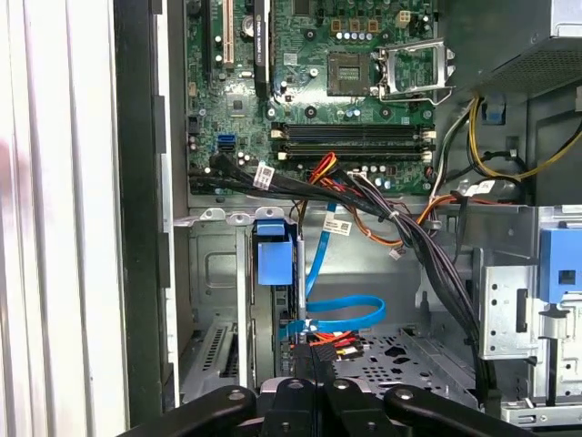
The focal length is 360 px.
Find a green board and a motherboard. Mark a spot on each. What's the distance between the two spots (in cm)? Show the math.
Green board: pixel (225, 105), depth ~ 34.8 cm
Motherboard: pixel (287, 88), depth ~ 35.2 cm
Offset in the image plane ~ 6.3 cm
Depth offset = 35.2 - 34.8 = 0.4 cm
Straight-line distance = sqrt(offset in the image plane**2 + depth offset**2) = sqrt(6.3**2 + 0.4**2) = 6.3 cm
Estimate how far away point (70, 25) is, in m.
0.35
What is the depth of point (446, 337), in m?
0.35
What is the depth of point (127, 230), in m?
0.20
